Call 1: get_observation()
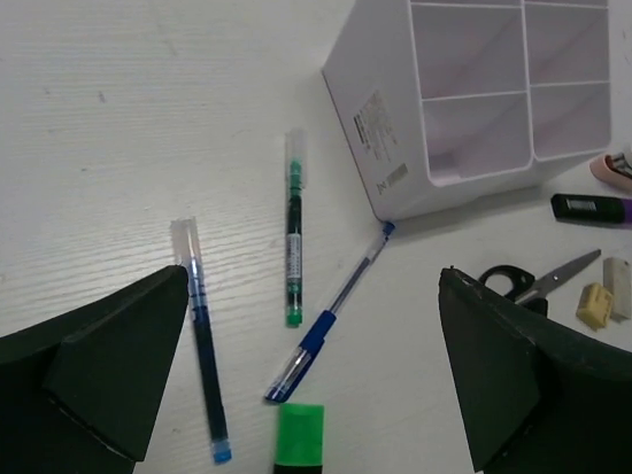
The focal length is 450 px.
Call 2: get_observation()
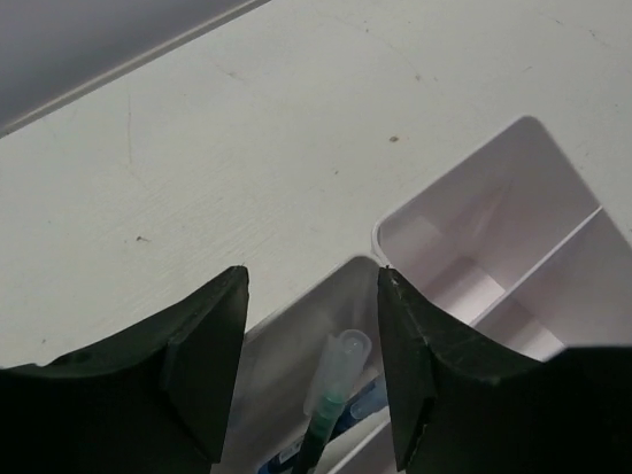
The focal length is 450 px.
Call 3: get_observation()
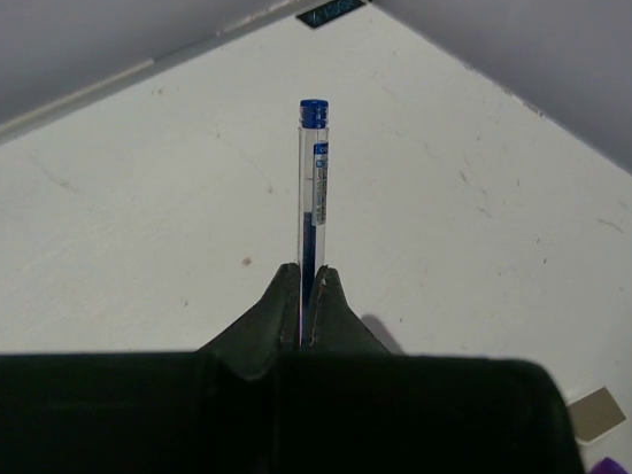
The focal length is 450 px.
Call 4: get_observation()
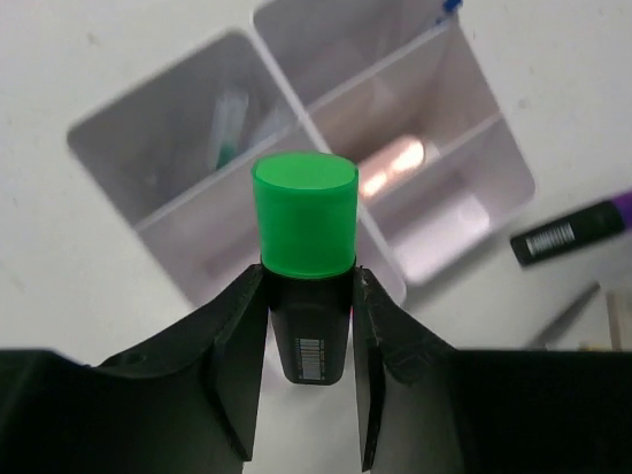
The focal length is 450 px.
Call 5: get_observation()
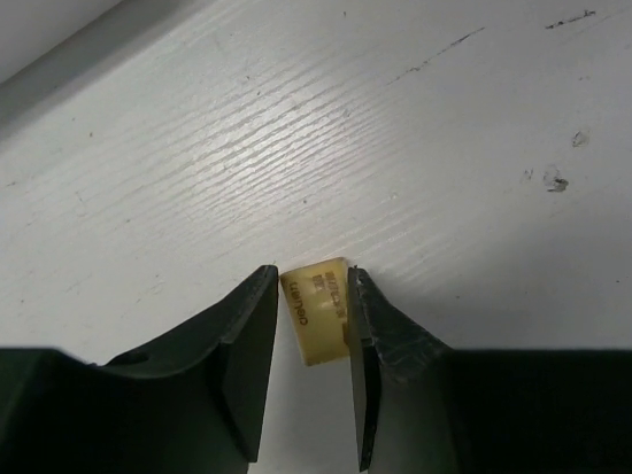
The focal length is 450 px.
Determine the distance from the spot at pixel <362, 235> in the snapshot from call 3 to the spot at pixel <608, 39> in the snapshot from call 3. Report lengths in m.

About 0.372m apart.

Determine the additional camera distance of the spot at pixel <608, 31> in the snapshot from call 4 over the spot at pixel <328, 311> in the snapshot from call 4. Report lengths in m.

Just about 0.195m.

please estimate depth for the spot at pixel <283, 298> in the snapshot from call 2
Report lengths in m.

The spot at pixel <283, 298> in the snapshot from call 2 sits about 0.299m away.

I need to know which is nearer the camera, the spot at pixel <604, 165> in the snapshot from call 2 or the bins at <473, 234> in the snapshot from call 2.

The bins at <473, 234> in the snapshot from call 2 is the nearer one.

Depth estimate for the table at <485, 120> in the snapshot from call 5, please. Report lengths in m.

Roughly 0.151m from the viewpoint.

